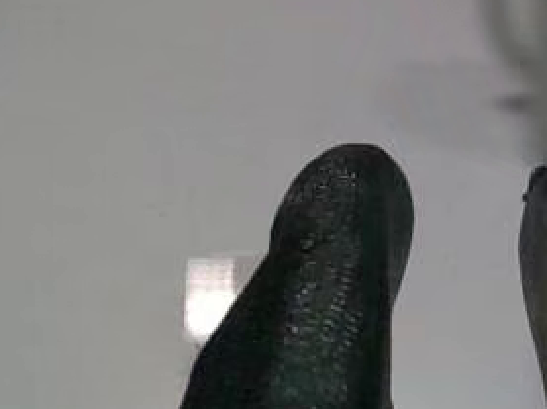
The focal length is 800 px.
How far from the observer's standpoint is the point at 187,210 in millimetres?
349

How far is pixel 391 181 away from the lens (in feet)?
0.288

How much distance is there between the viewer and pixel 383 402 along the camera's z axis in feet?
0.219

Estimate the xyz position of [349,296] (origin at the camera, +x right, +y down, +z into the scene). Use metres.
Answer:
(0.007, 0.008, 0.068)

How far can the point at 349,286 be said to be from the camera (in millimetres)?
69

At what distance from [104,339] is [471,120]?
0.618 feet

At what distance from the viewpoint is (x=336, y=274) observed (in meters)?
0.070

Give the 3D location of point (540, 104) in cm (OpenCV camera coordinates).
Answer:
(11.0, -4.1, 31.9)

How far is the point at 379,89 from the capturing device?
0.406m

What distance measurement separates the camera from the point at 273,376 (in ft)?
0.207

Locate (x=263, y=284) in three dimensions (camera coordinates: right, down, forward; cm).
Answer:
(-0.1, 0.7, 7.3)

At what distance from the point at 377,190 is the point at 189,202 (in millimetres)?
274

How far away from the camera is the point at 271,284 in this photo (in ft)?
0.236

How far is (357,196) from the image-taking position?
0.265 ft
